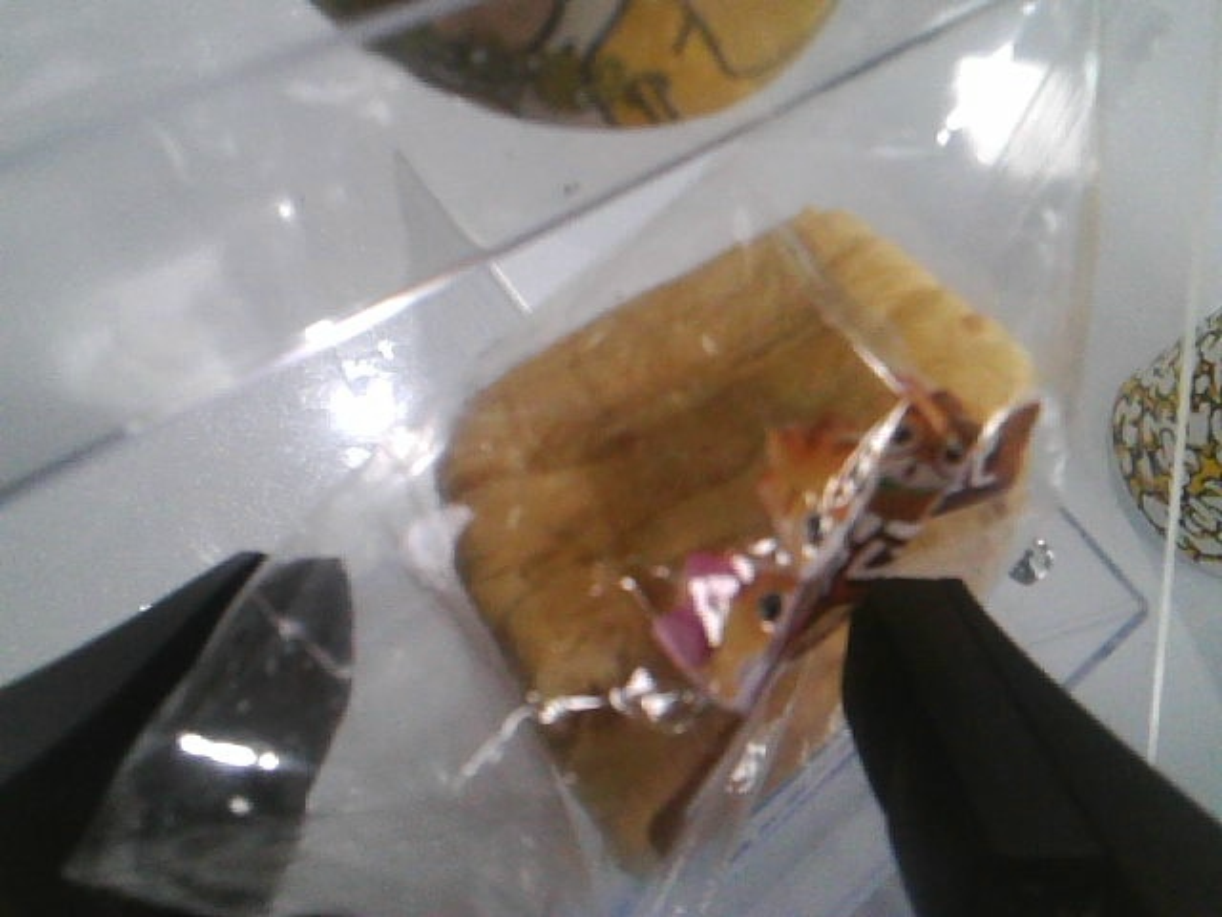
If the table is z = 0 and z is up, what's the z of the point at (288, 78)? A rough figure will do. It's 0 mm up.
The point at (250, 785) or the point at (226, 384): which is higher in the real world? It's the point at (250, 785).
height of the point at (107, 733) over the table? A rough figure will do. It's 180 mm up.
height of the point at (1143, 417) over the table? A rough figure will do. Its height is 18 mm.
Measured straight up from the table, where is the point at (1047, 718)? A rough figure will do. Its height is 190 mm.
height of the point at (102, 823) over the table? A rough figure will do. Its height is 180 mm.
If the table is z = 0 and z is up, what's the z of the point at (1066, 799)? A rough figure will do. Its height is 196 mm.
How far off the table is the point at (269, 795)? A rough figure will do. It's 172 mm up.
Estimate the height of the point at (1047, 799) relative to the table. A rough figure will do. It's 195 mm up.
